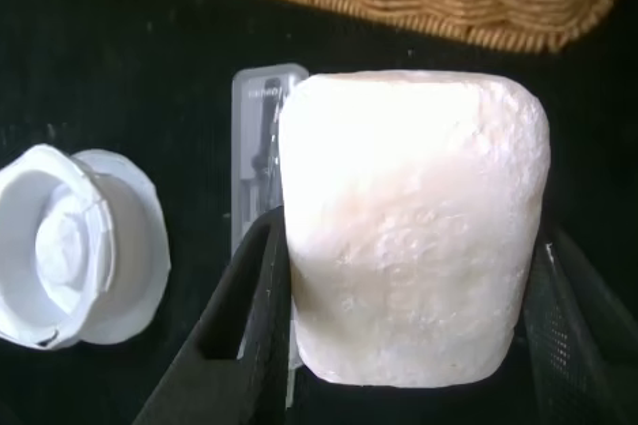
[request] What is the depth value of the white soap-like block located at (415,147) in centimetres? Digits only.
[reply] 9.8
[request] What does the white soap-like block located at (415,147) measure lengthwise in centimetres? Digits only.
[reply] 8.7
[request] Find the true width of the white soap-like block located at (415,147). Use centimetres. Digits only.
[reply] 6.2
